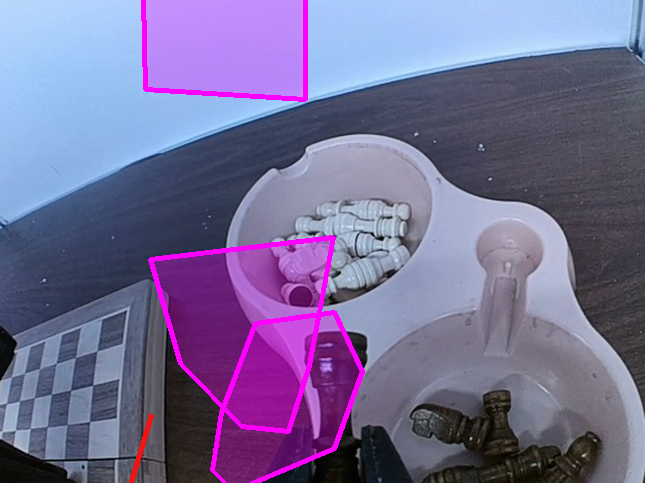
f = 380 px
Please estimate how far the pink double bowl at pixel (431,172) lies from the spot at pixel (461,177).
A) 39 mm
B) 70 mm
B) 70 mm

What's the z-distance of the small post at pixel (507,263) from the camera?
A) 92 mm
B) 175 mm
B) 175 mm

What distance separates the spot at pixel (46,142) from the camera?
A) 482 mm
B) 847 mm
A) 482 mm

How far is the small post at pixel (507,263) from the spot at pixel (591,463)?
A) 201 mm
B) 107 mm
B) 107 mm

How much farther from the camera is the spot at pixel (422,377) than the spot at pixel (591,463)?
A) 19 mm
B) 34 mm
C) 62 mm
C) 62 mm

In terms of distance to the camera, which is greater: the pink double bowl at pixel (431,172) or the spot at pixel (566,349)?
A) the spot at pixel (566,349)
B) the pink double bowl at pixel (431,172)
B) the pink double bowl at pixel (431,172)

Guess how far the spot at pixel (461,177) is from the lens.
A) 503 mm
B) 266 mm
B) 266 mm

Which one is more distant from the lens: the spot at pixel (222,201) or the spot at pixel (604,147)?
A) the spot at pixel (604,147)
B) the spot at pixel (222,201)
B) the spot at pixel (222,201)

